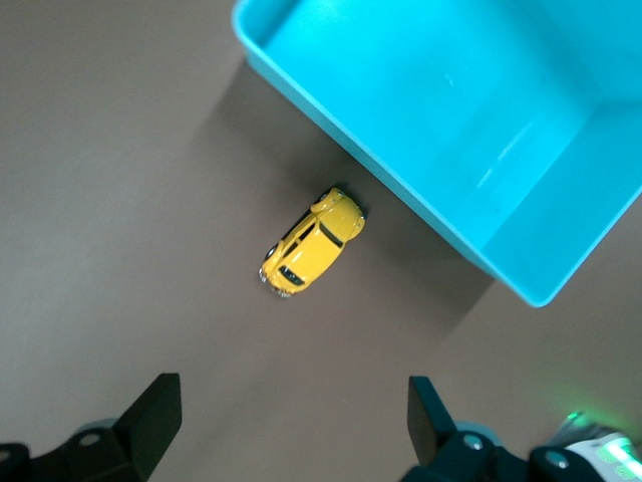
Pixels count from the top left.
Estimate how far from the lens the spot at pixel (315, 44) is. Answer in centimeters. 33.2 centimeters from the camera.
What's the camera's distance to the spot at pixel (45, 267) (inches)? It's about 12.8 inches away.
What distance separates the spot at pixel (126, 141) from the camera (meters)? Depth: 0.317 meters.
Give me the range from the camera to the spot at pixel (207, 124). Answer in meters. 0.327 meters from the camera.
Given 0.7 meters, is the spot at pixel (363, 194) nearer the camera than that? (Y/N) Y
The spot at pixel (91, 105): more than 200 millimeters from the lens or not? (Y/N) Y
